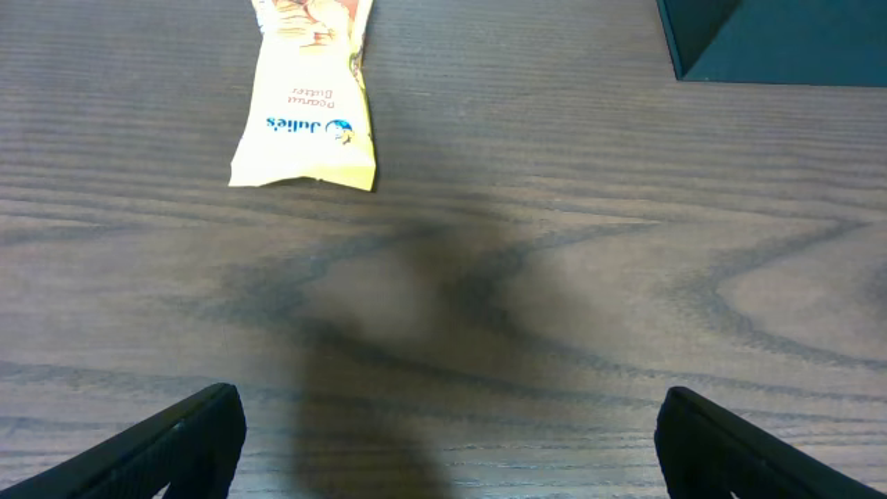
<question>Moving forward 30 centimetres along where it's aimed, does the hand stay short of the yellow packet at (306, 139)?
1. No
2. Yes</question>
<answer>1</answer>
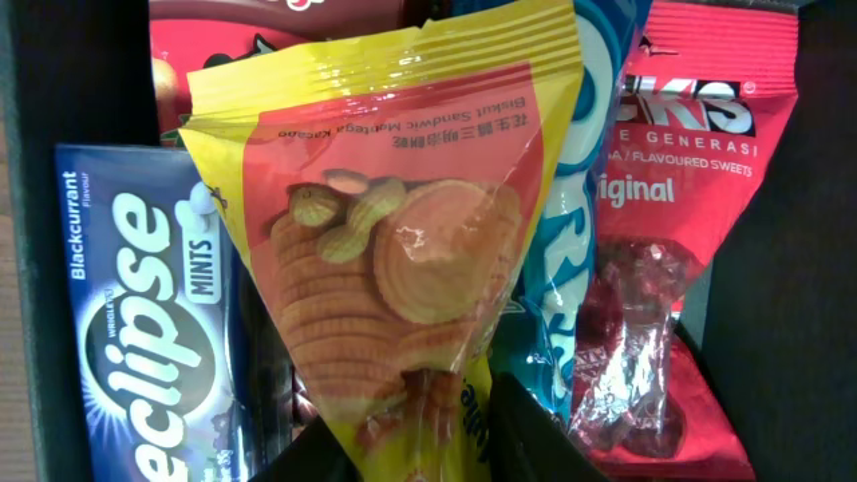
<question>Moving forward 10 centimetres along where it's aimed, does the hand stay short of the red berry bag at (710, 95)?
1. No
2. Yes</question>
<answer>1</answer>
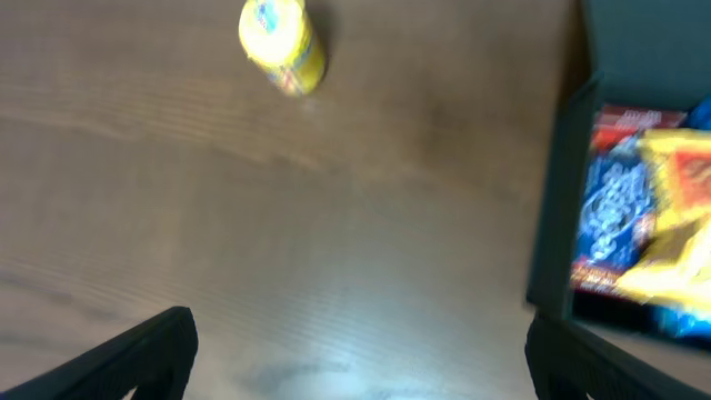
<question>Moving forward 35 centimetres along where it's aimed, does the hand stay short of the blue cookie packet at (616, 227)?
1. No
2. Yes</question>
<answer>1</answer>
